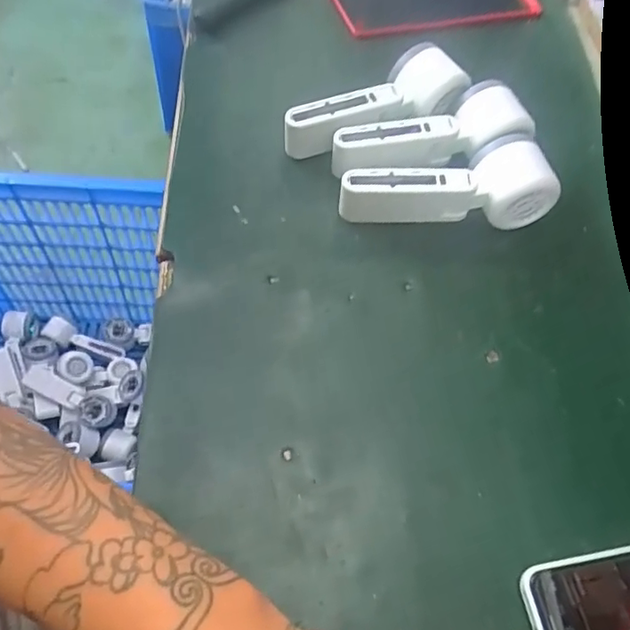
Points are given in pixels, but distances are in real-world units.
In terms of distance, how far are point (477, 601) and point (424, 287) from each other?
215mm

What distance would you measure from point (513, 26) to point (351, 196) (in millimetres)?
355

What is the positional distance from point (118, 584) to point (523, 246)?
37.5 centimetres

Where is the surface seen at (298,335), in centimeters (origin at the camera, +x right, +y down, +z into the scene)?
(-1.2, 1.4, 40.3)

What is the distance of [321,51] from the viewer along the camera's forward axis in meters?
0.564

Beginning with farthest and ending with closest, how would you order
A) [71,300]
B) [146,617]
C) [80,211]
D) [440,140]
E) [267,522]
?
[71,300], [80,211], [440,140], [267,522], [146,617]

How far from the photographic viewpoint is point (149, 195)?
873mm

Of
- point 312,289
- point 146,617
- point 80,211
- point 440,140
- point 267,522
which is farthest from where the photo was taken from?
point 80,211

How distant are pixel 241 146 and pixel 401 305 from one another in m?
0.196

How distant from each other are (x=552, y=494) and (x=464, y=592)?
0.085 metres

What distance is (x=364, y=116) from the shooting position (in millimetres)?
477

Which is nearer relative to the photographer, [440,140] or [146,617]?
[146,617]

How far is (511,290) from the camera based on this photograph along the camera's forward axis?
442 mm

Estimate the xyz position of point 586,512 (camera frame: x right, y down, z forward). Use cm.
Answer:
(16.9, 12.3, 35.8)

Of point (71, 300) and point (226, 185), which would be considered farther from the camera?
point (71, 300)

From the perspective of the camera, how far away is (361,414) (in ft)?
1.258

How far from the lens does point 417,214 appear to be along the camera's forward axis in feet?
1.501

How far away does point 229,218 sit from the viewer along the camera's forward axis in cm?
44.8

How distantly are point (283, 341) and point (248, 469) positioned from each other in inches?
3.57

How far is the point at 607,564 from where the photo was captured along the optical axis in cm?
33.8

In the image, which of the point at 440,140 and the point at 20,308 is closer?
the point at 440,140

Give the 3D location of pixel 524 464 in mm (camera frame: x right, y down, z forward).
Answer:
(137, 98, 375)

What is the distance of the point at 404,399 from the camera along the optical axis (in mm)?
394
